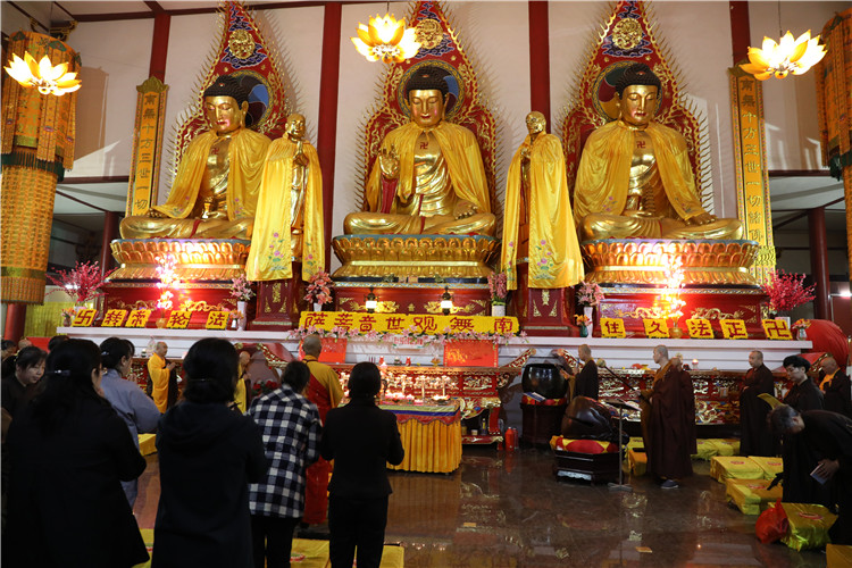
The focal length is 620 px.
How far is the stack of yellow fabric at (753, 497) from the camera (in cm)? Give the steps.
Endpoints: (725, 495), (781, 495)
True size ~ 38.6 cm
Size in the image = 781 - 725 = 56 px
Distance from the camera = focal length * true size / size in the image = 620 * 38.6 / 56 = 427.4 cm
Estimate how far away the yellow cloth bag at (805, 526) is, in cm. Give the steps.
Endpoints: (786, 515), (836, 515)
True size ~ 28.3 cm
Size in the image = 836 - 786 = 50 px
Distance from the camera = focal length * true size / size in the image = 620 * 28.3 / 50 = 350.9 cm
